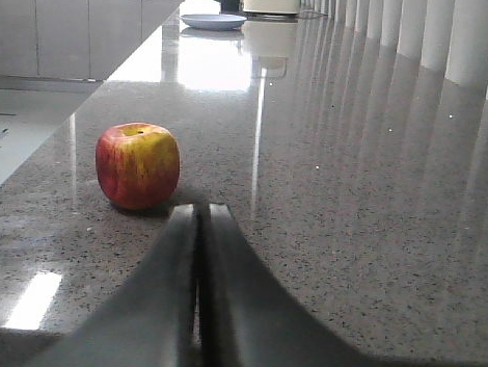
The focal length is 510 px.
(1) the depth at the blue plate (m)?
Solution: 1.626
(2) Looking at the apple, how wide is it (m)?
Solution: 0.070
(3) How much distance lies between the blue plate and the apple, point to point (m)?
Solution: 1.258
